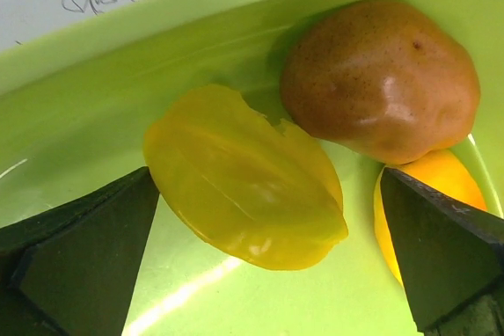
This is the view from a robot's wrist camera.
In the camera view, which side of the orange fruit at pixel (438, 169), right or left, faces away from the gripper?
right
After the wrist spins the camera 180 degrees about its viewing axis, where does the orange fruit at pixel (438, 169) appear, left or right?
left
